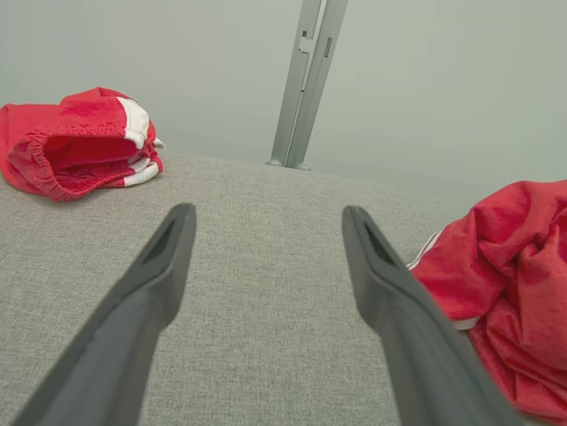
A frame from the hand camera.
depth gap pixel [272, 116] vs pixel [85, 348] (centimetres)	68
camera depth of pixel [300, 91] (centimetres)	72
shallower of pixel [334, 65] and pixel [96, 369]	pixel [96, 369]
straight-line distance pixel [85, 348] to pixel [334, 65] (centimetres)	72
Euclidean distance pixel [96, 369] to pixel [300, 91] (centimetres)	71
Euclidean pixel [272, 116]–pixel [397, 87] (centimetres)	25
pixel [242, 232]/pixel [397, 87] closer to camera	pixel [242, 232]
